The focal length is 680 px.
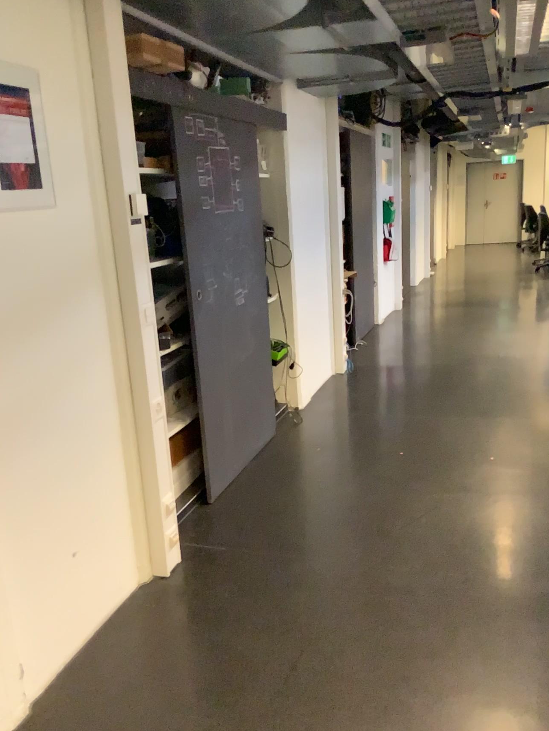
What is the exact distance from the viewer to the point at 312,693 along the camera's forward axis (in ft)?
6.81

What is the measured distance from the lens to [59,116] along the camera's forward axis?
2.23 meters

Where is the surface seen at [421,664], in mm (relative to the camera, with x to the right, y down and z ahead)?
(473, 963, 2164)

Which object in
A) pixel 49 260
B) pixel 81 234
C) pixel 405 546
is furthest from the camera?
pixel 405 546

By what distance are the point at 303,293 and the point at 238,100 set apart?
1513 mm

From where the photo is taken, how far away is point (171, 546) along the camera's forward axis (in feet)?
9.29

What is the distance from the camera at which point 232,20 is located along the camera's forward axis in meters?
2.78

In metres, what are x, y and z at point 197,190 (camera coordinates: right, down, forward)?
(-0.37, -0.84, 3.28)

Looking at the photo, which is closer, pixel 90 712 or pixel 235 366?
pixel 90 712

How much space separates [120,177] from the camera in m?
2.47

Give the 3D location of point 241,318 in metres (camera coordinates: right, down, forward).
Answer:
(-0.18, -0.27, 3.87)

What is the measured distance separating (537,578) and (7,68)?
252 cm

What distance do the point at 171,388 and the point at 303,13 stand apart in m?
1.74

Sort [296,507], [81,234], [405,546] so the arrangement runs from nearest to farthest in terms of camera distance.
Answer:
[81,234]
[405,546]
[296,507]

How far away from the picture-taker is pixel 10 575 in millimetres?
2029

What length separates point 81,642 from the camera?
2379 mm

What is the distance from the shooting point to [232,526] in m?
3.18

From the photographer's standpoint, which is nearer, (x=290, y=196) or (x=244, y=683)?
(x=244, y=683)

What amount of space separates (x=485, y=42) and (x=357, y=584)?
93.7 inches

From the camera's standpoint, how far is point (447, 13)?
8.58 ft

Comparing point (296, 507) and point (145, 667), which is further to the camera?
point (296, 507)

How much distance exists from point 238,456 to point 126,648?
1614 mm

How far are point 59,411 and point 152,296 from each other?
3.98 feet
